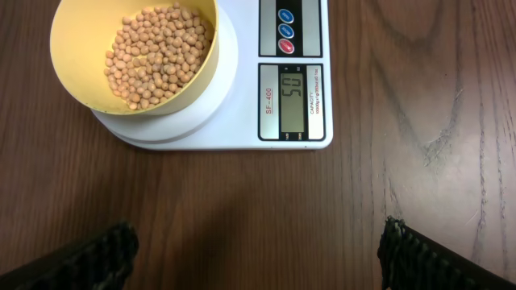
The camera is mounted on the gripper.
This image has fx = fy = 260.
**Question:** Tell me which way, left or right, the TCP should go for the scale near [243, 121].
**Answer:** left

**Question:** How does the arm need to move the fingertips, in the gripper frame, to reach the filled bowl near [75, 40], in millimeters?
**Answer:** 135 mm left, 58 mm up and 133 mm forward

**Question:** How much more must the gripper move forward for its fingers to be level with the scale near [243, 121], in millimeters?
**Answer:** approx. 131 mm

